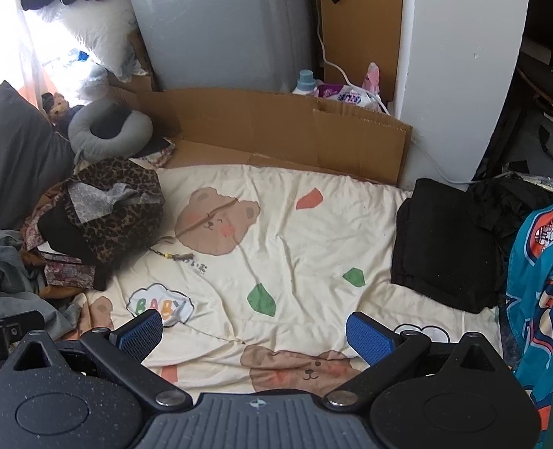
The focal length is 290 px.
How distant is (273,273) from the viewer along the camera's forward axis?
641 mm

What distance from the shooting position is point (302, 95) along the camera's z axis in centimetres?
70.5

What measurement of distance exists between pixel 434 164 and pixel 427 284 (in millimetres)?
315

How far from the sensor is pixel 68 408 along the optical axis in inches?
1.57

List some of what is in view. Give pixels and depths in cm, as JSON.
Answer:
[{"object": "leopard-print garment", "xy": [120, 206], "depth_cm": 63.7}, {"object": "white wall", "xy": [455, 68], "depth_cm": 46.5}, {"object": "sheet", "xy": [282, 253], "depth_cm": 66.6}, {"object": "folded black garment", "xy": [443, 245], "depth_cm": 59.6}]

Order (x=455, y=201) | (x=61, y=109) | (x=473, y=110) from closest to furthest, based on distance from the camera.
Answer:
(x=473, y=110), (x=455, y=201), (x=61, y=109)

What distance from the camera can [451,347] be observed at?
8.2 cm

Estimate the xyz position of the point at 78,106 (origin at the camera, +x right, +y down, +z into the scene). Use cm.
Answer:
(-72.6, -46.1, 84.6)

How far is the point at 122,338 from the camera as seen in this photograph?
0.088 meters

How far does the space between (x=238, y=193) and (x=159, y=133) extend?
0.473 metres

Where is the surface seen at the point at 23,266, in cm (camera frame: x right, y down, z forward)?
(-67.2, 10.0, 55.8)

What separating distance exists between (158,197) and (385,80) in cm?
80.3

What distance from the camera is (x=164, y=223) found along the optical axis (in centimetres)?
75.0

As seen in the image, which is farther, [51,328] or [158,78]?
[158,78]

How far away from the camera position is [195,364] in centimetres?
52.3

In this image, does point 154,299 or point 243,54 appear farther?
point 243,54

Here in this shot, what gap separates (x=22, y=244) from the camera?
1.932ft

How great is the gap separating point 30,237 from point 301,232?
2.388 feet
